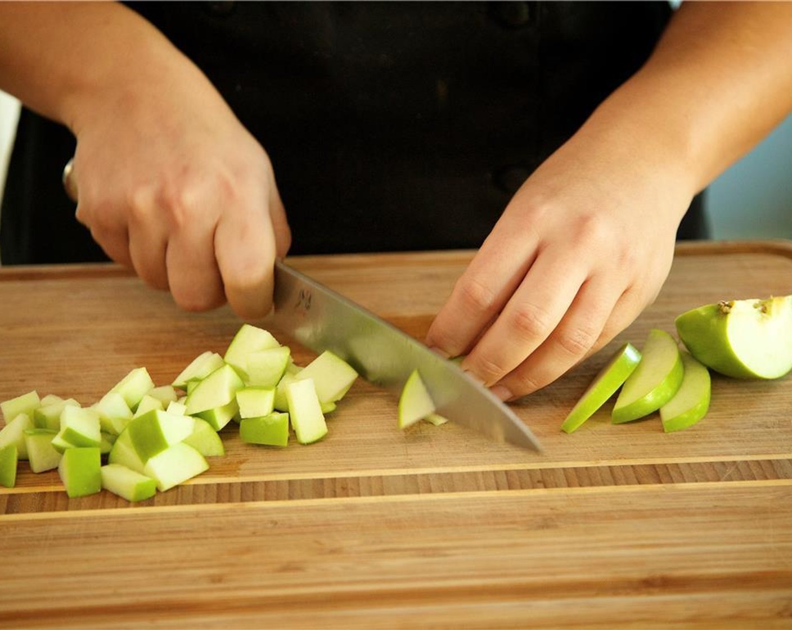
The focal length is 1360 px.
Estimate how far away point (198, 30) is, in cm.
95.3
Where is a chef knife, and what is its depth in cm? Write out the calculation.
Location: (388, 354)
Opposite edges: (277, 288), (540, 447)
Apparent span = sqrt((540 - 277)**2 + (447 - 288)**2) = 307 px
True span ~ 18.4 cm
Distance = focal length * true span / apparent span = 1360 * 18.4 / 307 = 81.5 cm
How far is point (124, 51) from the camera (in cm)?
87.8
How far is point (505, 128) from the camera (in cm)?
98.8
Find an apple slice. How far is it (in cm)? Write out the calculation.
Location: (650, 379)
Opposite edges: (620, 423), (673, 337)
Apparent span = sqrt((673 - 620)**2 + (423 - 337)**2) = 101 px
True span ~ 5.9 cm
Distance = focal length * true span / apparent span = 1360 * 5.9 / 101 = 79.4 cm
